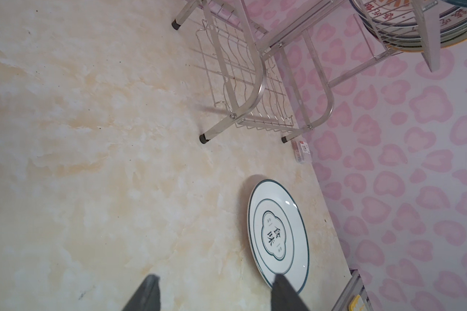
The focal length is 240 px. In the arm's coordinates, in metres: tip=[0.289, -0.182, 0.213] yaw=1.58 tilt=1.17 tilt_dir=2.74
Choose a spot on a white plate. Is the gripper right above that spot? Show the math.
White plate: at (277, 236)
Spot straight below the gripper: (55, 301)
Offset right in the picture ≈ 0.368 m
Offset up in the picture ≈ 0.107 m
Picture right, in the arm's axes = (cos(yaw), sin(yaw)) = (cos(1.58), sin(1.58)) = (-0.009, 1.000)
Picture up, in the arm's axes = (-sin(yaw), cos(yaw)) = (-1.000, -0.009)
Move = offset right × picture right + offset up × picture up = 0.368 × (-0.009, 1.000) + 0.107 × (-1.000, -0.009) = (-0.110, 0.367) m
New position = tip + move = (0.289, -0.182) + (-0.110, 0.367) = (0.179, 0.185) m
Length of the move = √((-0.110)² + 0.367²) = 0.383 m
Lined up (within 0.02 m)? 0.383 ≥ 0.02, so no
